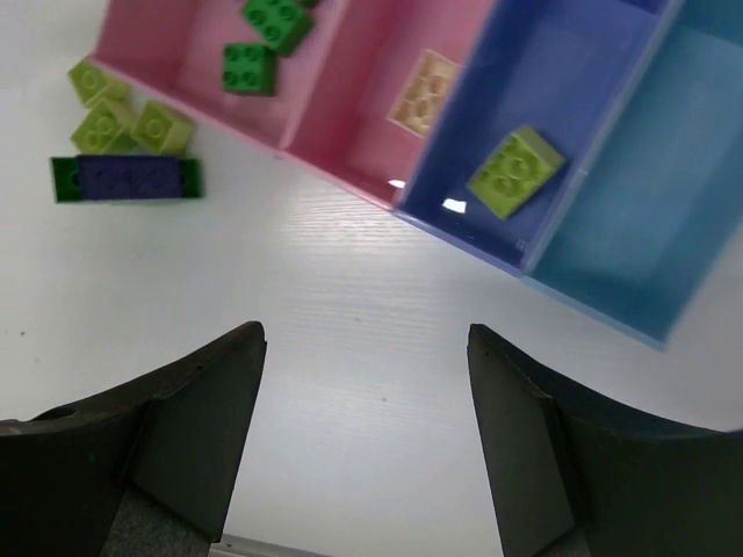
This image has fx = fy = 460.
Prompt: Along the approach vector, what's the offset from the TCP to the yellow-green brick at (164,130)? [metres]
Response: 0.218 m.

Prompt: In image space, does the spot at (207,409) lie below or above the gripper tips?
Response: Below.

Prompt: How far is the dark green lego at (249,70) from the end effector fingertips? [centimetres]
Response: 24.0 cm.

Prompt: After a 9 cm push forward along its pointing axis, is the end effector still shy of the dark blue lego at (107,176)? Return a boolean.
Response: True

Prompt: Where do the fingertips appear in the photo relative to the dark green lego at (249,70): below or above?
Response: Below.

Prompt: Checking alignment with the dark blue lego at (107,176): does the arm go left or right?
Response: Left.

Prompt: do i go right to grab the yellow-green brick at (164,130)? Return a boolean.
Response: False

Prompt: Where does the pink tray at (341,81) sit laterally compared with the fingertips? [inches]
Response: Left: 0.8 in.

